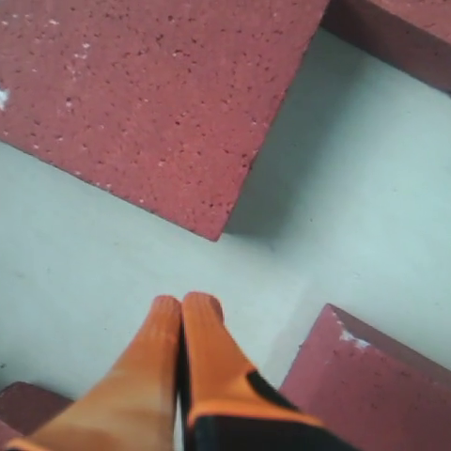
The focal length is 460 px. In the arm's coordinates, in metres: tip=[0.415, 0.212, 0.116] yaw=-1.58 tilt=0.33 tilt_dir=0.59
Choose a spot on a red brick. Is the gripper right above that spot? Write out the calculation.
Red brick: at (152, 98)
Going straight down, the gripper lands at: (226, 244)
Gap right in the image ≈ -0.031 m
Gap up in the image ≈ 0.071 m
Image right, in the arm's axes = (cos(yaw), sin(yaw)) = (cos(-1.58), sin(-1.58)) = (-0.009, -1.000)
Image up, in the arm's axes = (-sin(yaw), cos(yaw)) = (1.000, -0.009)
Move = gap right * image right + gap up * image up = -0.031 * (-0.009, -1.000) + 0.071 * (1.000, -0.009) = (0.071, 0.030) m
Goal = tip + move = (0.415, 0.212) + (0.071, 0.030) = (0.486, 0.242) m
Distance to move = sqrt(0.071^2 + 0.030^2) = 0.077 m
Lined up (within 0.02 m)? 0.077 >= 0.02, so no
